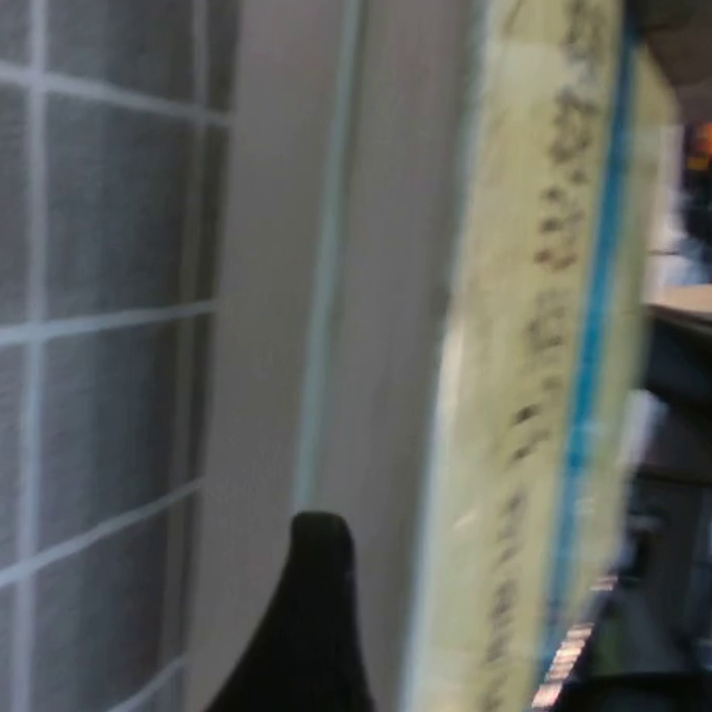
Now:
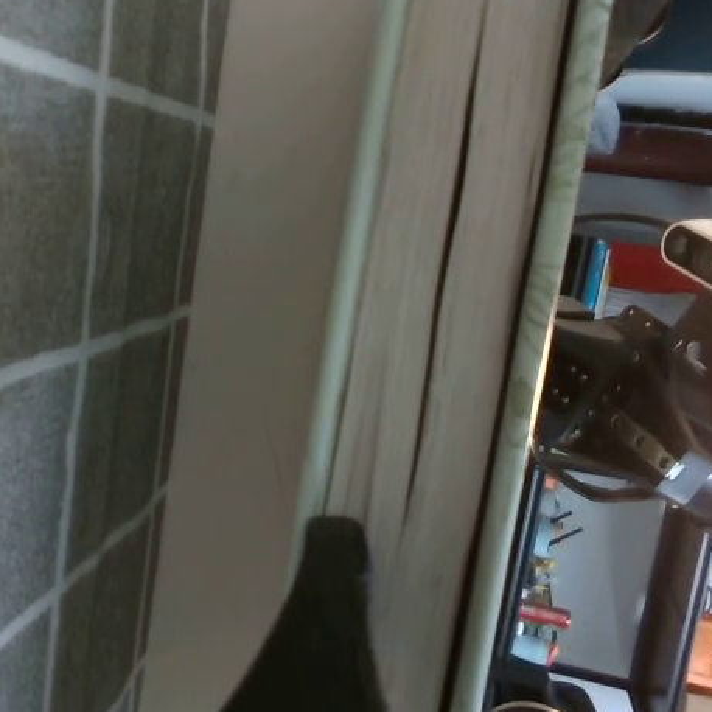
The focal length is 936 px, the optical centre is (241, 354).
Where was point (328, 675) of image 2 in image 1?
on the gripper
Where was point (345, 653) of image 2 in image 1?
on the gripper
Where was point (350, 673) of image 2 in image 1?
on the gripper
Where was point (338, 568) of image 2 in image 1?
on the gripper
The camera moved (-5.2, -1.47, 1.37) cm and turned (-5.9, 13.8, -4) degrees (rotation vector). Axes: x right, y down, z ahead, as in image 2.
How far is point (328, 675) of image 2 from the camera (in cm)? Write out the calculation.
In image 1: it moves with the camera, so can't triangulate
Depth by eye: about 7.7 cm
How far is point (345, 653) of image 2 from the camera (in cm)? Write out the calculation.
In image 1: it moves with the camera, so can't triangulate
Depth by eye: about 8.1 cm
